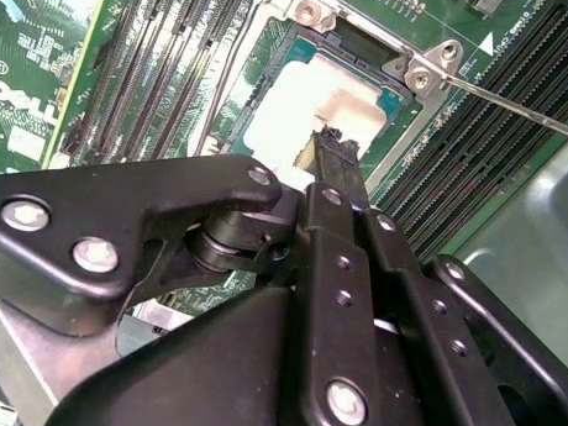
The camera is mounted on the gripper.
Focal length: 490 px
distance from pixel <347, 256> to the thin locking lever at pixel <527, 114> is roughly 7.4 centimeters
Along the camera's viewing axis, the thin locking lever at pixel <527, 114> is 13.2 centimeters out.
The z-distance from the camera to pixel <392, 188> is 20.3 centimeters.
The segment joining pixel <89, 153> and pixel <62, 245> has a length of 13.2 centimeters.
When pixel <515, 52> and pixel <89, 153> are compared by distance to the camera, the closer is pixel <515, 52>.
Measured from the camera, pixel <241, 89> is 17.8 centimeters away.
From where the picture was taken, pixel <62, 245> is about 6.9 centimeters away.
